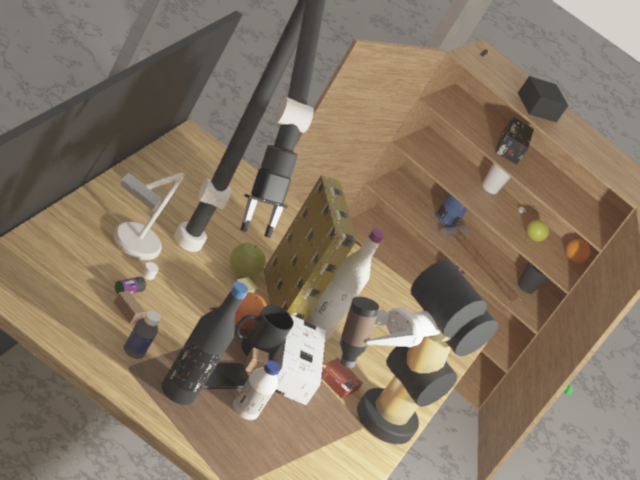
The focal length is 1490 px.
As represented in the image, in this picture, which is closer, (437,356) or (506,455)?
(437,356)

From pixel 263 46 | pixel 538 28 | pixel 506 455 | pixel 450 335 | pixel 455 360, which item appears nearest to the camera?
pixel 450 335

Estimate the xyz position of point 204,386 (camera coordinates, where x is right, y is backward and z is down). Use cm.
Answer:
(-23.7, -306.6, 30.1)

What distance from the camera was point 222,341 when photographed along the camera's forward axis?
290.7cm

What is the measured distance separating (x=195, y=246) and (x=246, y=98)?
1945 mm

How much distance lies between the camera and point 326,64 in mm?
5736

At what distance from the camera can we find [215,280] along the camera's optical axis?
132.40 inches

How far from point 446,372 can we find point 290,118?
652mm

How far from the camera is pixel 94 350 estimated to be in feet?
9.858

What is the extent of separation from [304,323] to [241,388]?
9.51 inches

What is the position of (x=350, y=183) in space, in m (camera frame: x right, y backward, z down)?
(0.092, -4.485, -0.170)

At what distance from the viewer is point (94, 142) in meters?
3.288

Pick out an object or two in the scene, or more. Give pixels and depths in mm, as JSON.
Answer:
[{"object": "block", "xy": [256, 359], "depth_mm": 3161}]

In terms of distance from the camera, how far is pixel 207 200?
331.9 centimetres

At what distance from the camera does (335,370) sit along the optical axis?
3280 mm

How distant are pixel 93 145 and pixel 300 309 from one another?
0.582 metres

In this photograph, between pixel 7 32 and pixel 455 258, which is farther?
pixel 7 32

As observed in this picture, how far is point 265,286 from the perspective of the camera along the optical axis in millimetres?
3434
